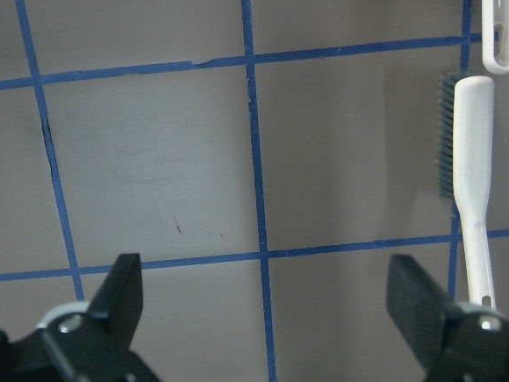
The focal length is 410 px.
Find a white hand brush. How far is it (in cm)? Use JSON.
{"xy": [472, 122], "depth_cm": 41.4}
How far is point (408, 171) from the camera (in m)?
0.48
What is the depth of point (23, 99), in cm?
45.9
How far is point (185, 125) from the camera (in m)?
0.47
